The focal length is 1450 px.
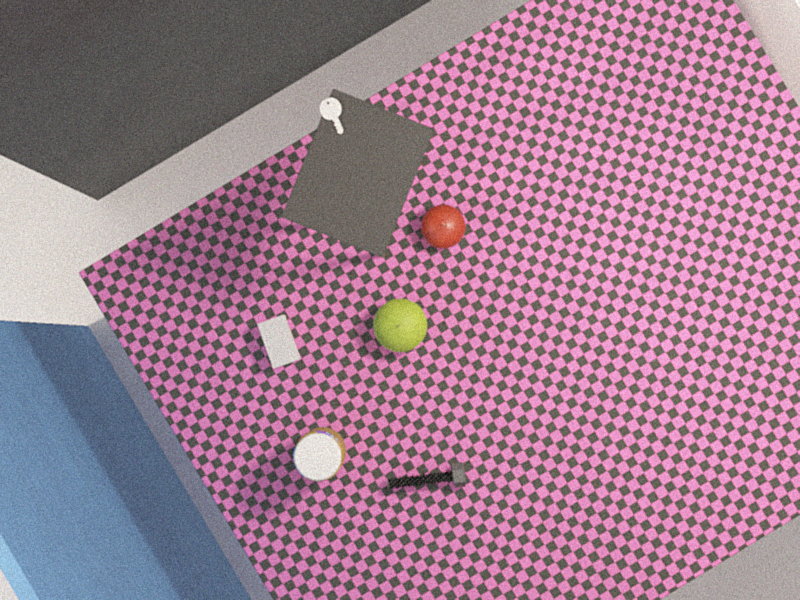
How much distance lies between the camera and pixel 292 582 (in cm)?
210.7

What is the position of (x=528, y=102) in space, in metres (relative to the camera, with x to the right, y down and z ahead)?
(0.189, -0.290, 2.127)

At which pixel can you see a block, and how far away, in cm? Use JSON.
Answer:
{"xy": [279, 341], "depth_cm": 208.4}

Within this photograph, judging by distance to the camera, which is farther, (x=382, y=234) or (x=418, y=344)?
(x=418, y=344)

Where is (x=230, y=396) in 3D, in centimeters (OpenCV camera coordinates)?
(-24.8, 14.1, 211.6)

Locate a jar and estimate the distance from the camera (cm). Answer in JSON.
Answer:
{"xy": [319, 454], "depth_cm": 199.3}

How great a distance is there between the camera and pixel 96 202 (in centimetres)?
280.3

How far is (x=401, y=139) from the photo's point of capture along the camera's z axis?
1.86m

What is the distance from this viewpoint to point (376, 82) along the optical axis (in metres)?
2.81

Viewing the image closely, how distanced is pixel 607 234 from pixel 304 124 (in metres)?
0.88

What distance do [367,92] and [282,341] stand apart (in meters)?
0.86

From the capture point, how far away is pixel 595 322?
83.33 inches

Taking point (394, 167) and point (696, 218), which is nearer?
point (394, 167)

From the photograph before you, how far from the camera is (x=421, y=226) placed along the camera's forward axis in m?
2.09

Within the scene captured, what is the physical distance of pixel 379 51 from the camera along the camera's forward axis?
9.215ft

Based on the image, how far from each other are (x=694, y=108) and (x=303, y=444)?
2.473 feet

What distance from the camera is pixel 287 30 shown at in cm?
239.8

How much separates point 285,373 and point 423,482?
25.6cm

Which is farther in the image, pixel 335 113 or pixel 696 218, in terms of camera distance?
pixel 696 218
